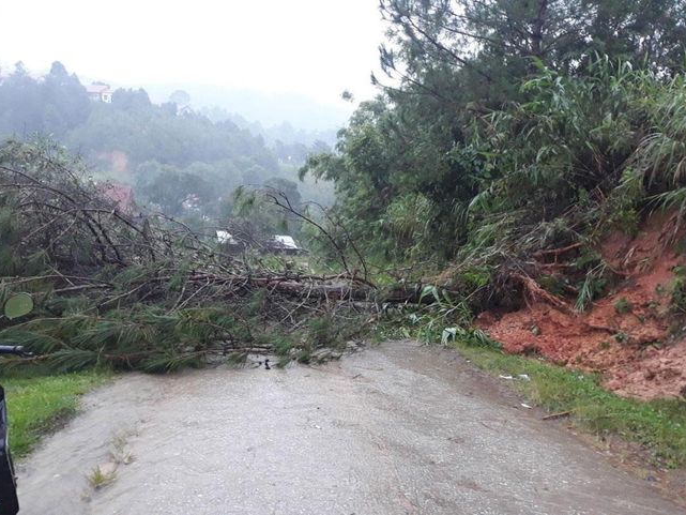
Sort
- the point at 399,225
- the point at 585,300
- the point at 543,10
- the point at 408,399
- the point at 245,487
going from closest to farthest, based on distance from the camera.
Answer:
the point at 245,487, the point at 408,399, the point at 585,300, the point at 543,10, the point at 399,225

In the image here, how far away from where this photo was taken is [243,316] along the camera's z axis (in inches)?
310

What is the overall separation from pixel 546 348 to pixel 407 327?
1854 millimetres

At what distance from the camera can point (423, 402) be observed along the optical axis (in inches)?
231

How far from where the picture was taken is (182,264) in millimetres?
8306

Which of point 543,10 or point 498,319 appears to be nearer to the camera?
point 498,319

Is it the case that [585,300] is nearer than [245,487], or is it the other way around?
[245,487]

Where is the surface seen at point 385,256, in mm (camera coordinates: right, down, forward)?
(902, -22, 14014)

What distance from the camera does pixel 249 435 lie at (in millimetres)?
4704

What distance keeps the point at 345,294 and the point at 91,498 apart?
5.46 meters

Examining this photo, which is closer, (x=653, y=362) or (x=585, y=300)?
(x=653, y=362)

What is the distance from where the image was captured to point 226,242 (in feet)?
32.6

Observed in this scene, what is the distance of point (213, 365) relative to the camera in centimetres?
705

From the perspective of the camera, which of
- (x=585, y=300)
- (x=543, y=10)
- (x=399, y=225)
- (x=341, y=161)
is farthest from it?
(x=341, y=161)

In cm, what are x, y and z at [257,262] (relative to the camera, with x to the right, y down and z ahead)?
(-124, 8, 966)

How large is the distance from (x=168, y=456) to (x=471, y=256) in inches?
231

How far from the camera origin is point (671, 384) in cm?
577

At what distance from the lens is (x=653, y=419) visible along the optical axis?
5.22 metres

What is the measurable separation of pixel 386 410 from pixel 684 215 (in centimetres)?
423

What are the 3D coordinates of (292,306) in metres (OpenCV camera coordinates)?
(-0.65, 0.63, 8.58)

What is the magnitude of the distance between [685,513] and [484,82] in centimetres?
920

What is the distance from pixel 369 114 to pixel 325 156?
3122 millimetres

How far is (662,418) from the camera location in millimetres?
5231
